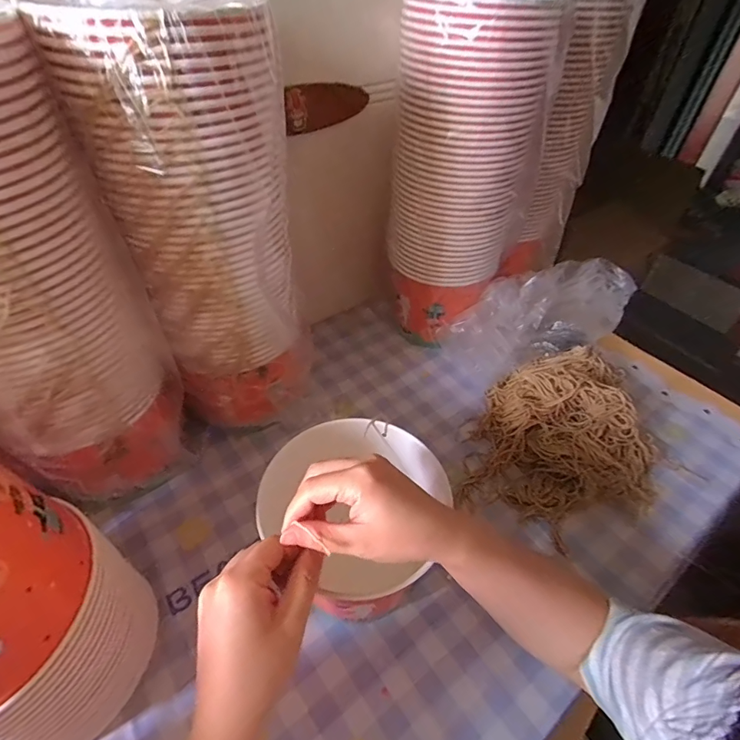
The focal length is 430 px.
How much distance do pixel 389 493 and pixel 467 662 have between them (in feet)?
0.808

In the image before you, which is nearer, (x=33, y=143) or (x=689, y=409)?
(x=33, y=143)

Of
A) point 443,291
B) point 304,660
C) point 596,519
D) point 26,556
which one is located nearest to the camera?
point 26,556

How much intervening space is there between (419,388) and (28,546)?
48.0 cm

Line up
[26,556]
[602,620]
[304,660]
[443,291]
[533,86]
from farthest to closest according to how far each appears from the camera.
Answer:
[443,291], [533,86], [304,660], [602,620], [26,556]

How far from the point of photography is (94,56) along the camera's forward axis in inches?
10.24

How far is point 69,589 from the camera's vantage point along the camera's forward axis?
11.48 inches

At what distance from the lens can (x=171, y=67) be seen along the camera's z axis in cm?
27.1

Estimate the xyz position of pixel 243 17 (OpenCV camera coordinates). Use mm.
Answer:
(-84, -233, 282)

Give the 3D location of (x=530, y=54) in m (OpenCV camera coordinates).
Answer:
(0.156, -0.307, 0.415)

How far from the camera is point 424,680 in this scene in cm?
39.0

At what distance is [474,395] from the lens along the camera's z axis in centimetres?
63.2

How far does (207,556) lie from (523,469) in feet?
1.265

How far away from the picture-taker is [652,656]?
30.1cm

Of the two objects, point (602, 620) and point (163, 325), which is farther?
point (163, 325)

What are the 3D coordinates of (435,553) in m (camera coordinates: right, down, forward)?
(0.043, 0.120, 0.277)

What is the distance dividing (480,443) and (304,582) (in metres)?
0.358

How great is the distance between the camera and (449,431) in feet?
1.955

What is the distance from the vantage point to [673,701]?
279 mm

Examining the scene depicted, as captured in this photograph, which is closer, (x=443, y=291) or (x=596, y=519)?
(x=596, y=519)

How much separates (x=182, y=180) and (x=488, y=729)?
51.5 centimetres

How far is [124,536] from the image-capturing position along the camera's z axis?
471 millimetres

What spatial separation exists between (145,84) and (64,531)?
304 millimetres
